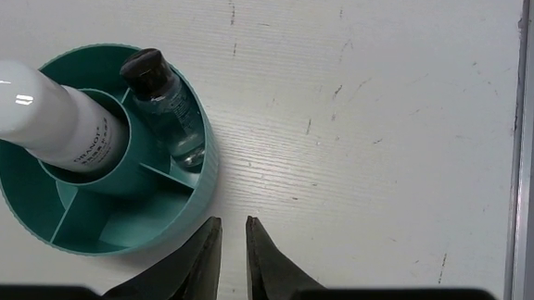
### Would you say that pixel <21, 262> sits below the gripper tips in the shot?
Yes.

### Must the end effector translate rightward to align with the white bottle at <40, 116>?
No

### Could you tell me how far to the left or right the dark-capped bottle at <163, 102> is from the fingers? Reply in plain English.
Lining my fingers up with the dark-capped bottle at <163, 102> takes a sideways move of 2.0 in left.

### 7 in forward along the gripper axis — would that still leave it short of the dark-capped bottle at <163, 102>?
No

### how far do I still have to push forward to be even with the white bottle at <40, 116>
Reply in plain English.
For the fingertips to be even with the white bottle at <40, 116>, the arm must advance 1.7 in.

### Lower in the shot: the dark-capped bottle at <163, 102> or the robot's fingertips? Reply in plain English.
In the shot, the robot's fingertips appear lower than the dark-capped bottle at <163, 102>.

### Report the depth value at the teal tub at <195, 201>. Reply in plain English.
The teal tub at <195, 201> appears at a camera distance of 10.0 in.

